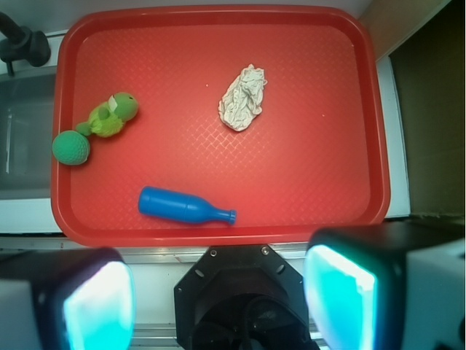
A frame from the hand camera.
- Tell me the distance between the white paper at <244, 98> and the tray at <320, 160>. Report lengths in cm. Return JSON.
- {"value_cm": 12.5}
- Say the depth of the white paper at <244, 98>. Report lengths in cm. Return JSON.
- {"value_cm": 30.2}
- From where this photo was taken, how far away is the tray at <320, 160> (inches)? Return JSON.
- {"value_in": 12.0}
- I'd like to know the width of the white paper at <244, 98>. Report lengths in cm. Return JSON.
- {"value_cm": 5.3}
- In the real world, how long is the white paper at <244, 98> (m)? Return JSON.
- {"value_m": 0.082}
